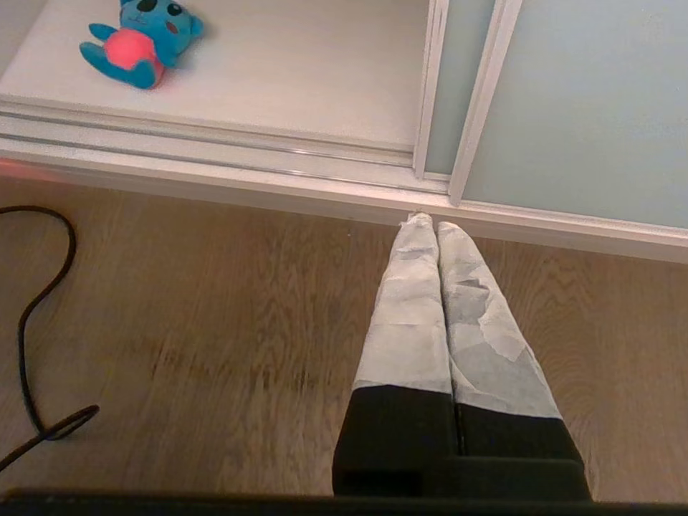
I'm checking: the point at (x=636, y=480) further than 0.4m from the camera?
Yes

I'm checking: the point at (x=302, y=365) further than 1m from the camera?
No

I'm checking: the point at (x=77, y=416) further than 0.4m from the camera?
Yes

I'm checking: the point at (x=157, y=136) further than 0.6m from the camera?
Yes

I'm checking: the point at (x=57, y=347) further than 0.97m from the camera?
No

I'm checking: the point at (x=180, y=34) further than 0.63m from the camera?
Yes

